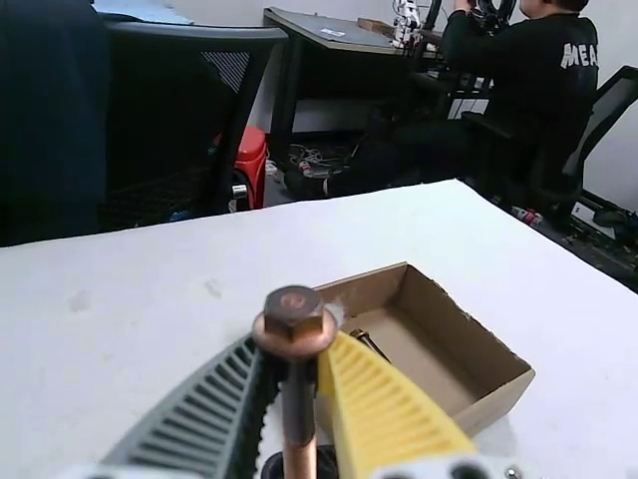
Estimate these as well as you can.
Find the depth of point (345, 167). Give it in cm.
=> 215.7
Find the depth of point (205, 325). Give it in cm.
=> 39.1
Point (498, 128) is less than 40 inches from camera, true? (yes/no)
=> no
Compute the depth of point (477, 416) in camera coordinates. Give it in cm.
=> 31.8
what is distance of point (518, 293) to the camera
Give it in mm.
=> 520
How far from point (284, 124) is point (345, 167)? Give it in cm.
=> 35.0
